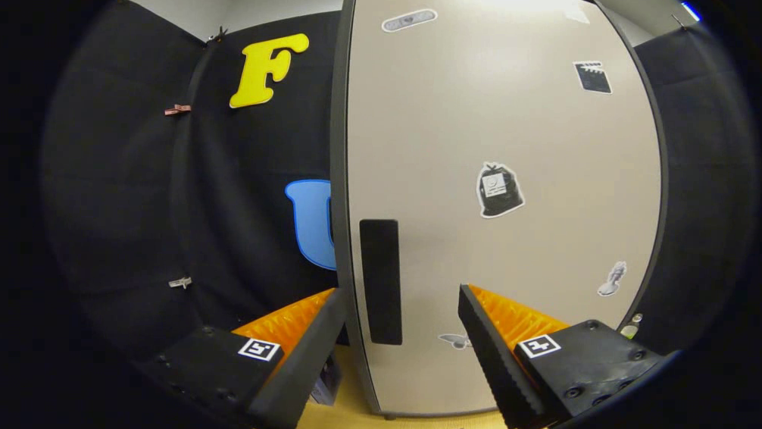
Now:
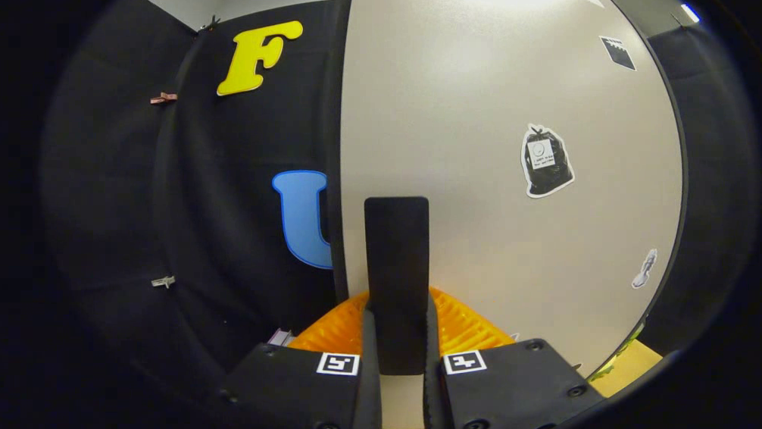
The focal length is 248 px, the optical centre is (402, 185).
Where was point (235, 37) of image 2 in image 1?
[244, 49]
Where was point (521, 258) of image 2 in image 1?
[482, 269]
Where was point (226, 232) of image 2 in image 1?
[243, 236]
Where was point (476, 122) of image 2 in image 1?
[445, 162]
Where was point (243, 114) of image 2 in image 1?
[255, 125]
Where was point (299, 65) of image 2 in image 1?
[307, 79]
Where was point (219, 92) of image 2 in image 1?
[231, 104]
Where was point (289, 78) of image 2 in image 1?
[298, 91]
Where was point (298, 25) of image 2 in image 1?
[303, 38]
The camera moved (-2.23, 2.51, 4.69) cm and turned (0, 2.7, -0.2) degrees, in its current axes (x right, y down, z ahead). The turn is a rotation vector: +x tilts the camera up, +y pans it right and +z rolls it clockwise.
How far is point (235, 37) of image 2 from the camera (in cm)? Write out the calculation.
In image 1: (244, 49)
Lens distortion: too large to triangulate
Estimated depth: about 56.5 cm
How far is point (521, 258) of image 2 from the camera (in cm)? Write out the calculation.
In image 1: (482, 269)
Lens distortion: too large to triangulate
Estimated depth: about 15.0 cm
